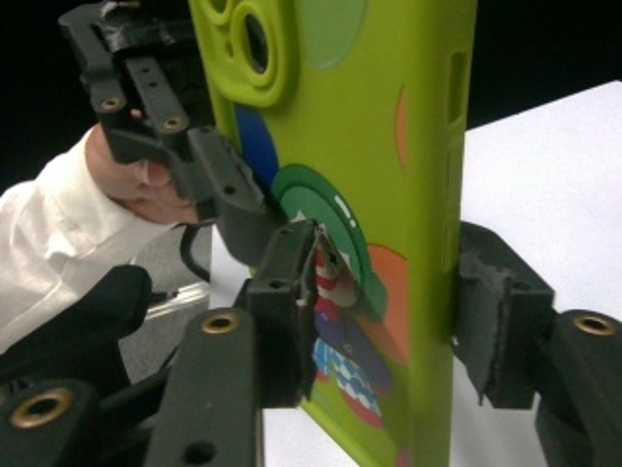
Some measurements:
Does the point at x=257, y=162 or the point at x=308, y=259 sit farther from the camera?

the point at x=257, y=162

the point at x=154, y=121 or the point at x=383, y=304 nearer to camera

the point at x=383, y=304

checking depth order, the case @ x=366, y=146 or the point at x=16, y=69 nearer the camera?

the case @ x=366, y=146

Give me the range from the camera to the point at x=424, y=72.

around 6.4 centimetres

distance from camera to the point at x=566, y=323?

around 6.5 centimetres

